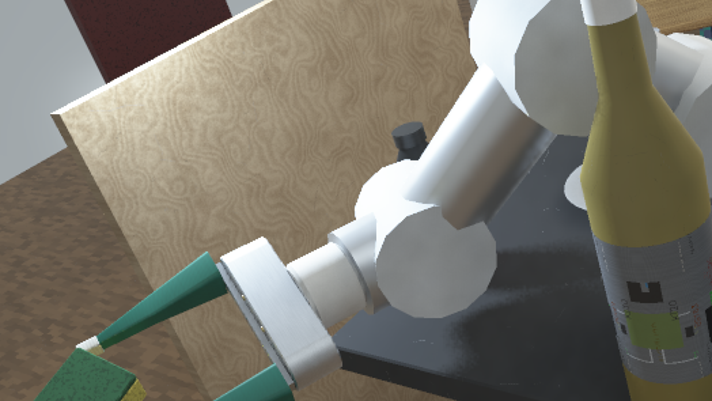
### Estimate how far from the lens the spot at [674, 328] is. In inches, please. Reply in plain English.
It's 21.3 inches away.

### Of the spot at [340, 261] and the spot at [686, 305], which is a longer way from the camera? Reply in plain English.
The spot at [340, 261] is further away.

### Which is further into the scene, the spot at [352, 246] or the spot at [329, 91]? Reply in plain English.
The spot at [329, 91] is further away.

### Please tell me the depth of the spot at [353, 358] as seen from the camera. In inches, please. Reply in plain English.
Estimated at 31.6 inches.

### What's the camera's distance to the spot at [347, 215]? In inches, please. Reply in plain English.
Its depth is about 47.0 inches.

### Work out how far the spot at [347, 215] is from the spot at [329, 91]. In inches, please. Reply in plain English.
It comes to 6.6 inches.

